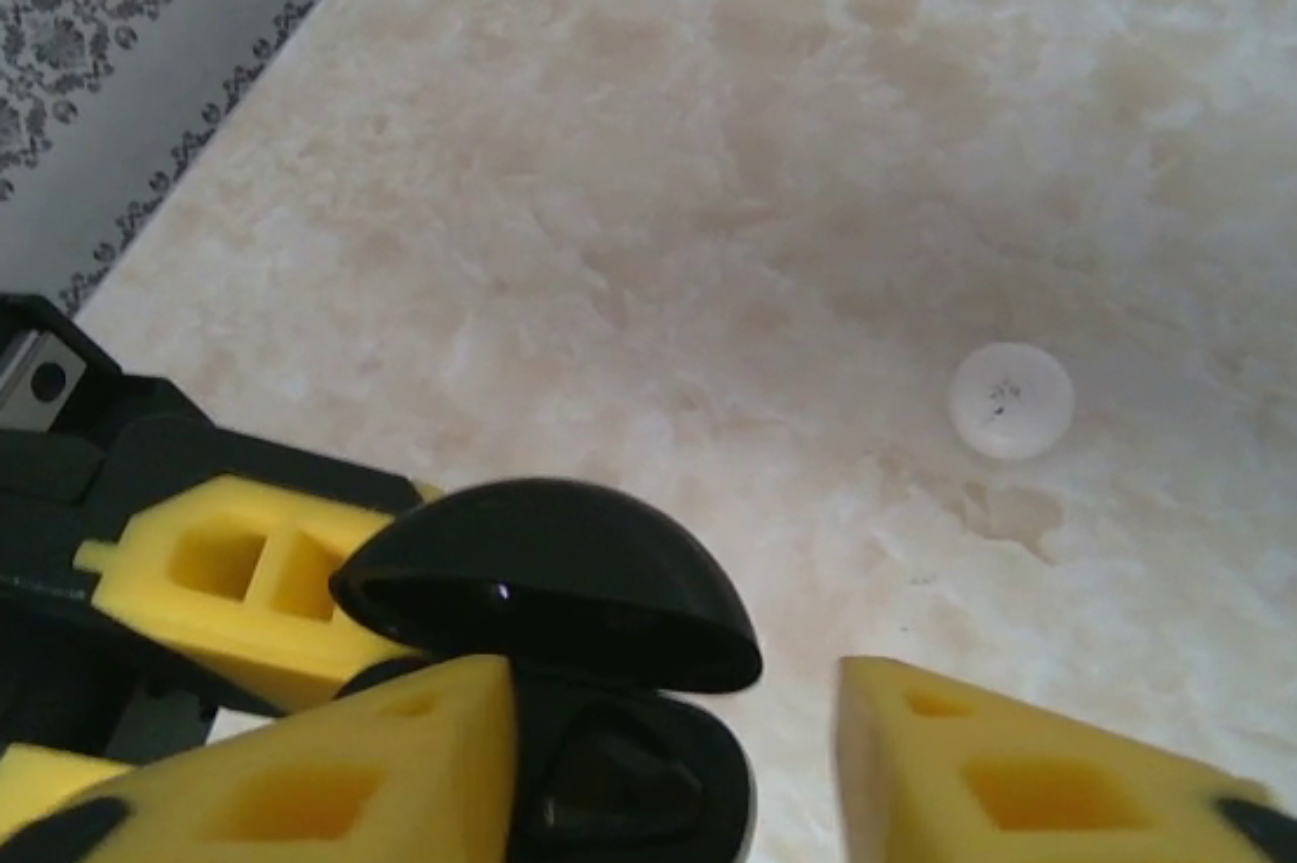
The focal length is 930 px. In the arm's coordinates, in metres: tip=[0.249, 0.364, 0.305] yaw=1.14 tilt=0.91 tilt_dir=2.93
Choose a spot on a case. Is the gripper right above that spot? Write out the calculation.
Case: pixel (620, 796)
Spot straight below the gripper: (686, 707)
Error right in the picture ≈ -0.007 m
Error up in the picture ≈ -0.009 m
Picture right, in the arm's axes = (cos(yaw), sin(yaw)) = (cos(1.14), sin(1.14)) = (0.418, 0.909)
Picture up, in the arm's axes = (-sin(yaw), cos(yaw)) = (-0.909, 0.418)
Move = error right · picture right + error up · picture up = -0.007 · (0.418, 0.909) + (-0.009) · (-0.909, 0.418) = (0.005, -0.010) m
Goal = tip + move = (0.249, 0.364) + (0.005, -0.010) = (0.254, 0.354) m
Length of the move = √(0.005² + (-0.010)²) = 0.011 m
Lined up (within 0.02 m)? 0.011 < 0.02, so yes
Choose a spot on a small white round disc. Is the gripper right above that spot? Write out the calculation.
Small white round disc: pixel (1009, 404)
Spot straight below the gripper: (686, 707)
Error right in the picture ≈ 0.066 m
Error up in the picture ≈ 0.129 m
Picture right, in the arm's axes = (cos(yaw), sin(yaw)) = (cos(1.14), sin(1.14)) = (0.418, 0.909)
Picture up, in the arm's axes = (-sin(yaw), cos(yaw)) = (-0.909, 0.418)
Move = error right · picture right + error up · picture up = 0.066 · (0.418, 0.909) + 0.129 · (-0.909, 0.418) = (-0.090, 0.114) m
Goal = tip + move = (0.249, 0.364) + (-0.090, 0.114) = (0.159, 0.478) m
Length of the move = √((-0.090)² + 0.114²) = 0.145 m
Lined up (within 0.02 m)? 0.145 ≥ 0.02, so no
